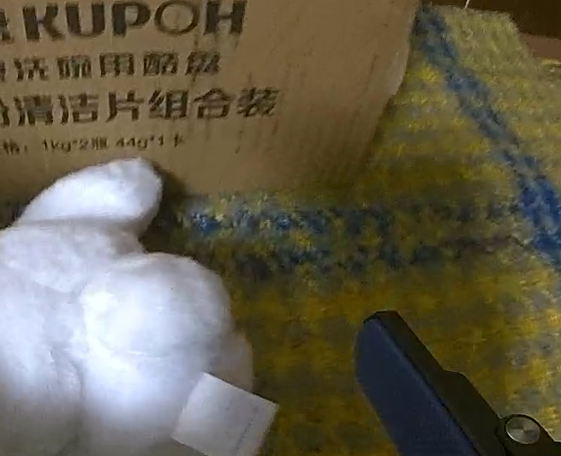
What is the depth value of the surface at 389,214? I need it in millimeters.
About 230 millimeters.
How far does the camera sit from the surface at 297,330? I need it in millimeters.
Looks like 190 millimeters.
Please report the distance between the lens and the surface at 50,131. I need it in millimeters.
166 millimeters or so.
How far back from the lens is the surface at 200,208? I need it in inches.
About 8.3 inches from the camera.
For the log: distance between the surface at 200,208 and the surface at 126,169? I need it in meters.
approx 0.044 meters
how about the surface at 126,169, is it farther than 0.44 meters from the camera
no
